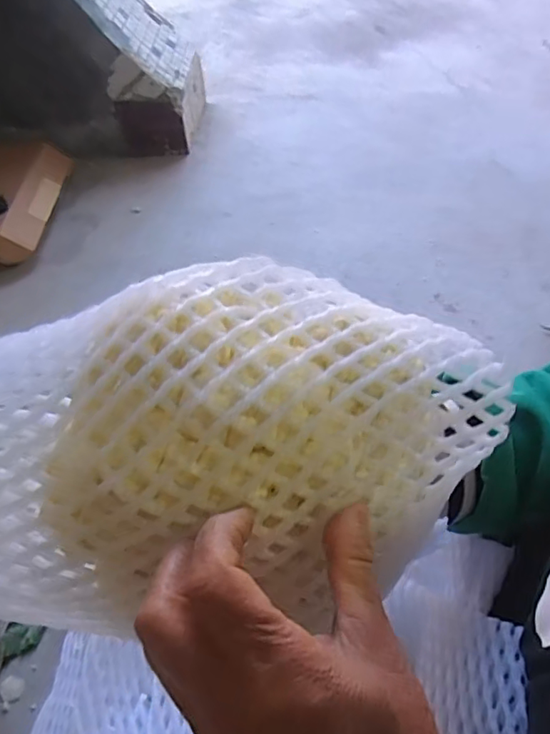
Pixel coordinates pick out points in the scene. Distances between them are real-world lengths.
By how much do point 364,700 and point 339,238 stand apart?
1.160 meters

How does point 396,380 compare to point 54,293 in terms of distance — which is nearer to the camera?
point 396,380

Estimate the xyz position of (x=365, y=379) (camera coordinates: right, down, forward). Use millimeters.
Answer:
(38, 4, 228)

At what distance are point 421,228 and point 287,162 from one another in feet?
1.440

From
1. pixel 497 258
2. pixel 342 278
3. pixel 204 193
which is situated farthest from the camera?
pixel 204 193

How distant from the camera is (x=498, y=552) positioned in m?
0.390

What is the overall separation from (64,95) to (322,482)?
57.74 inches

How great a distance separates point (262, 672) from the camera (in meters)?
0.170

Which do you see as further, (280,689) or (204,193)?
(204,193)

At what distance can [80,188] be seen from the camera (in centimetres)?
143.8

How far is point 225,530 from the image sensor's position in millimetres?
194

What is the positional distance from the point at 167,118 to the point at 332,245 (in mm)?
616

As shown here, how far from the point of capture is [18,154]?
56.38 inches

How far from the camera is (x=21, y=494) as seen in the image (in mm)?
237

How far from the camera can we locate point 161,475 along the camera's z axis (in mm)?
217

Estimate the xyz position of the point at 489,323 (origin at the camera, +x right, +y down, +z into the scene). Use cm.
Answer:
(42.2, -8.8, 106.6)

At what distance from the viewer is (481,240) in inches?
50.94

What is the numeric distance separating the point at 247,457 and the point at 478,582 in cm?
25.2

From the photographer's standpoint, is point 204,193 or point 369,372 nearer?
point 369,372

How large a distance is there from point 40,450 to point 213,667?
11.6 cm

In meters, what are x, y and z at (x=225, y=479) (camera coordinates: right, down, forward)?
(-0.019, 0.043, 0.218)

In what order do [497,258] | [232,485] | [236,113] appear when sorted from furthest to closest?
[236,113]
[497,258]
[232,485]

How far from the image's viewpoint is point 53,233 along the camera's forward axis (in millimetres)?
1333
